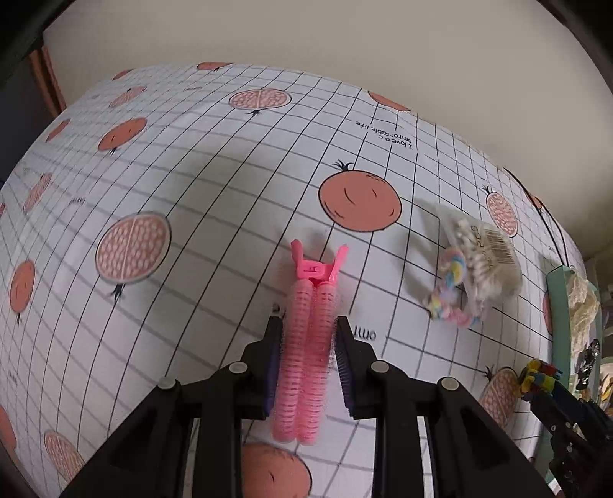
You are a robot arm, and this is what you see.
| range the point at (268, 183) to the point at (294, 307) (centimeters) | 10.3 |
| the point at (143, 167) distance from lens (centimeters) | 16.6 |
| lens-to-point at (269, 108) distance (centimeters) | 21.5 |
